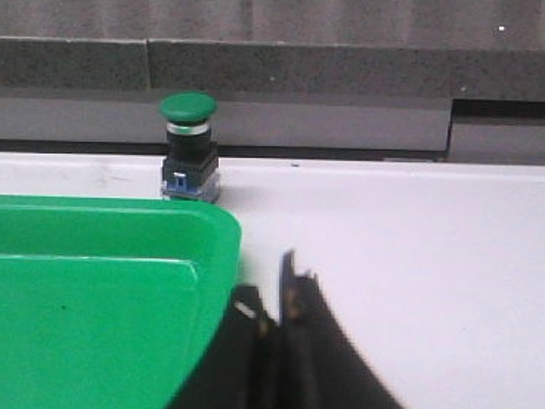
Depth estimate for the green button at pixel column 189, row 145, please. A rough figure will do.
About 464 millimeters from the camera.
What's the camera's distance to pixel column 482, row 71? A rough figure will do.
The depth is 512 millimeters.
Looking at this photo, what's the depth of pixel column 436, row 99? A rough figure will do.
Looks like 535 millimeters.
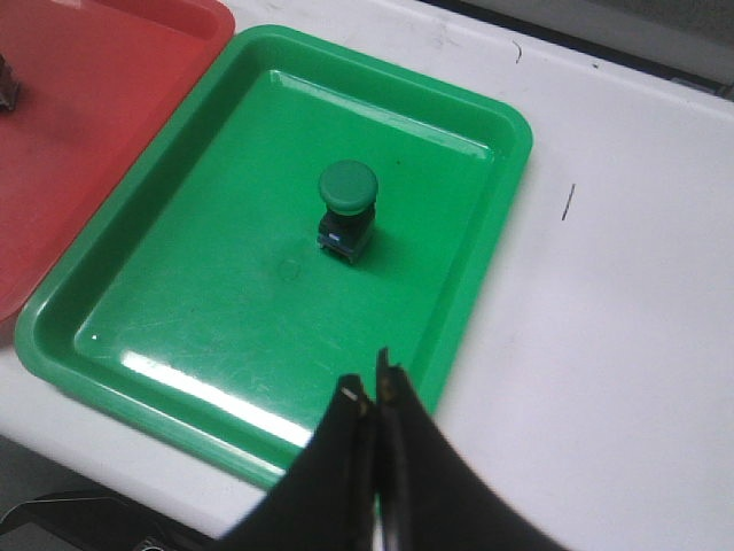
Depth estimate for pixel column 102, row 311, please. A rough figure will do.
About 379 millimeters from the camera.
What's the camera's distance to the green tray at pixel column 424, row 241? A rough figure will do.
The depth is 420 millimeters.
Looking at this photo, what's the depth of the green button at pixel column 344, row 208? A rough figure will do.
Looks like 344 millimeters.
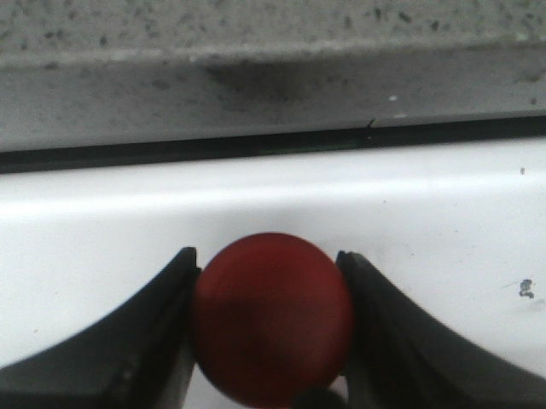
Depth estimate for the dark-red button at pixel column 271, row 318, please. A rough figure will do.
About 95 millimeters from the camera.
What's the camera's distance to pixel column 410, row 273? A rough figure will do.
The depth is 171 millimeters.
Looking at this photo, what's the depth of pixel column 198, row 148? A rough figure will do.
Looks like 181 millimeters.
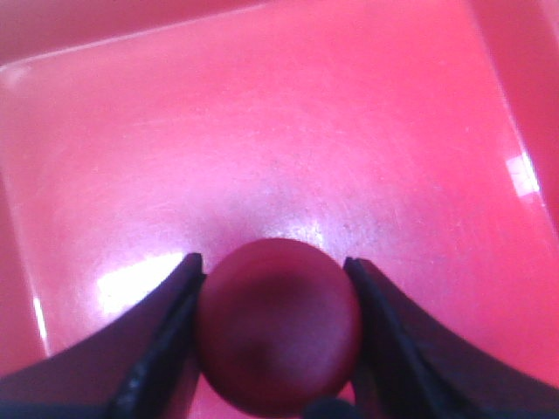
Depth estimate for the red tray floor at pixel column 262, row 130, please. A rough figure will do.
About 184 millimeters from the camera.
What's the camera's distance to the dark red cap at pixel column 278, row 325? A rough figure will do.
The depth is 97 millimeters.
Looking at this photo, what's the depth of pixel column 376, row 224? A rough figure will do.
Looks like 182 millimeters.
